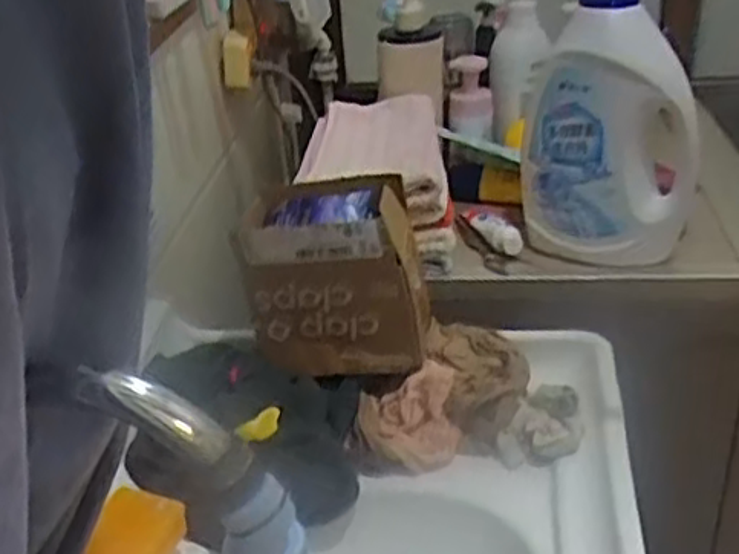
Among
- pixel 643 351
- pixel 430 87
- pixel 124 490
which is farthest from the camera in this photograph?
pixel 430 87

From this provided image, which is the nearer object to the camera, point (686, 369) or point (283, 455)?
point (283, 455)

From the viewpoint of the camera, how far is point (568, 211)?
3.251 ft

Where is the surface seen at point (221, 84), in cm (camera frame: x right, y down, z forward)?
(-19.3, -25.0, 117.1)

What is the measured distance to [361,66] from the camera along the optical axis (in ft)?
5.16

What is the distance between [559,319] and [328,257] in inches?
12.96

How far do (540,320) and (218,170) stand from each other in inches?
17.30

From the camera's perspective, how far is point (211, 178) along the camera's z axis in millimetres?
1101

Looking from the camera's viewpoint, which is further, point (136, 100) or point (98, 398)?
point (136, 100)

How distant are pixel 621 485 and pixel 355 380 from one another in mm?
274

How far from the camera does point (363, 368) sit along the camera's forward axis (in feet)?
2.73

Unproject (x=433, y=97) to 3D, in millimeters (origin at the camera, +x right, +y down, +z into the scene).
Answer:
(83, -233, 1175)

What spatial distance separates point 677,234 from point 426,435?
1.351 ft

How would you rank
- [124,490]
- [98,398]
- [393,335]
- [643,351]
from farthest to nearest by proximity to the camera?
[643,351] > [393,335] > [124,490] > [98,398]

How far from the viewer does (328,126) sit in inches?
45.29

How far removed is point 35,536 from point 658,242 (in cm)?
73.1

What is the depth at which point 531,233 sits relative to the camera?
1.02m

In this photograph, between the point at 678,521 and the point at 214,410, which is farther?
the point at 678,521

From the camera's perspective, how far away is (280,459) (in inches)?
30.61

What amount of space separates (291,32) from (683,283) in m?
0.59

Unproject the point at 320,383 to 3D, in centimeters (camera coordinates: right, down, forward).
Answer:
(-4.5, 9.8, 83.2)

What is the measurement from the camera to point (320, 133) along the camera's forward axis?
112.2cm

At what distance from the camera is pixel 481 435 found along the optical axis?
80.4 cm
